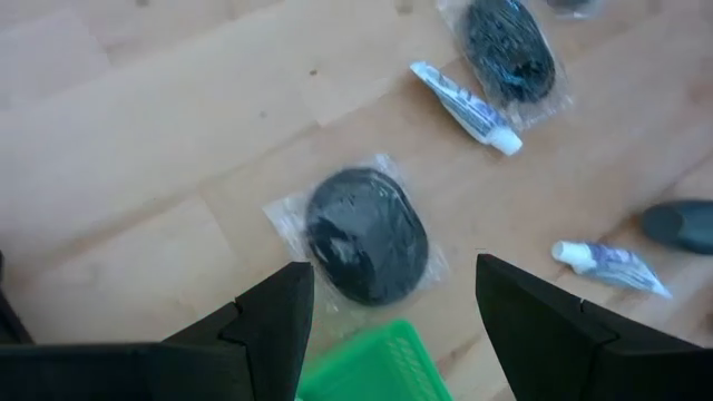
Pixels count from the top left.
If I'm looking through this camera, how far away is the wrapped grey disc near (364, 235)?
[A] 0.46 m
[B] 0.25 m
[B]

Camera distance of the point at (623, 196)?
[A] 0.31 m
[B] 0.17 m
[A]

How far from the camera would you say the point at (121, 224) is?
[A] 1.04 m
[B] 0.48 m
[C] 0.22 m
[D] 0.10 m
[C]

